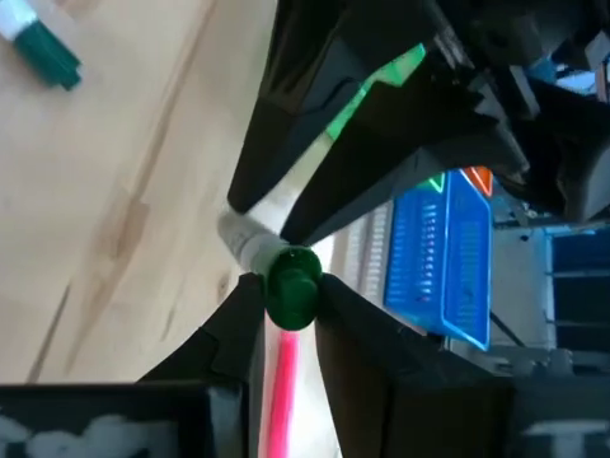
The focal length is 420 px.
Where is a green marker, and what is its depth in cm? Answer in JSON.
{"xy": [20, 27], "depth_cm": 16.4}
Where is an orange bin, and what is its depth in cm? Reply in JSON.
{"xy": [481, 180], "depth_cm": 43.2}
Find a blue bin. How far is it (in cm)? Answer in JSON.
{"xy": [439, 269], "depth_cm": 33.8}
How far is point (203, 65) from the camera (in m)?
0.251
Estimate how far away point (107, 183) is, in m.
0.199
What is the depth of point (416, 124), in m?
0.137
